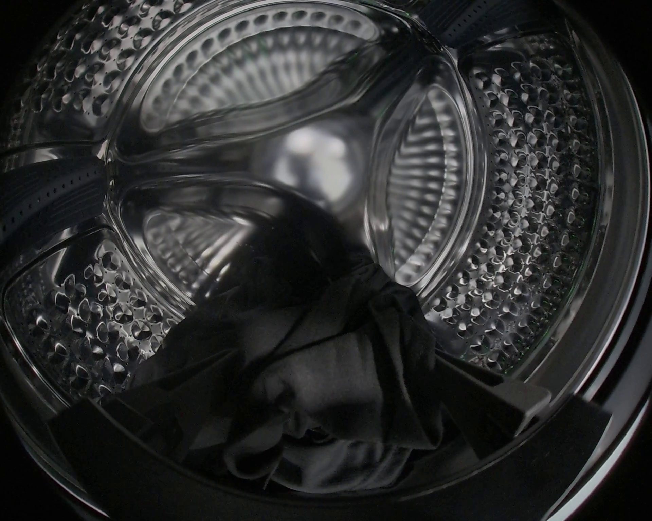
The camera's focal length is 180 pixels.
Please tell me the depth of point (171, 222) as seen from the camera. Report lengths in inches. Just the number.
6.0
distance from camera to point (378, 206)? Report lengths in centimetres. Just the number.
16.9
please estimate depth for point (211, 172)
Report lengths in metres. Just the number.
0.130
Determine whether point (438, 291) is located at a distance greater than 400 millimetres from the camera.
No
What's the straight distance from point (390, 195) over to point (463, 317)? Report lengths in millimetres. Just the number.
192
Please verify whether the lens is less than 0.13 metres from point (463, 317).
No
